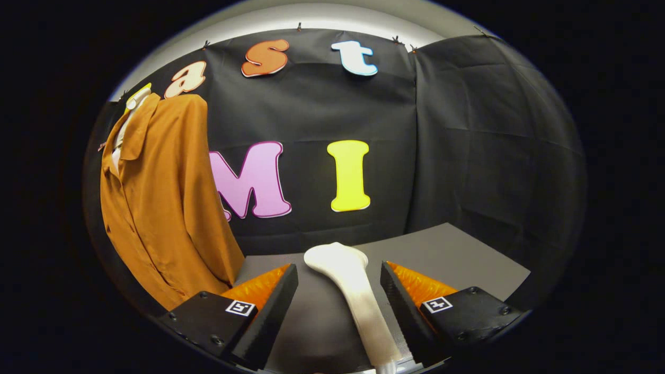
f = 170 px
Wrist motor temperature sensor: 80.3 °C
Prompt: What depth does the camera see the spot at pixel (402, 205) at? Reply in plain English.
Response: 83.2 centimetres, roughly.

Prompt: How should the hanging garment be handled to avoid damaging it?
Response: Gently, without pulling the fabric

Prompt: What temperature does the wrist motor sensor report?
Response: The wrist motor sensor reports 80.3 °C.

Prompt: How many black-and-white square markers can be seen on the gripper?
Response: There are two square markers on the gripper.

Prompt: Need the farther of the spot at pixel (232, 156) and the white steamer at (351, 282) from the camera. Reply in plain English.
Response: Farther: the spot at pixel (232, 156)

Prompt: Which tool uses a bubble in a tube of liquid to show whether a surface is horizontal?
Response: A spirit level uses a bubble to show whether a surface is horizontal.

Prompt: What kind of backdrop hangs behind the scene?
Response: A dark fabric curtain hangs behind the scene.

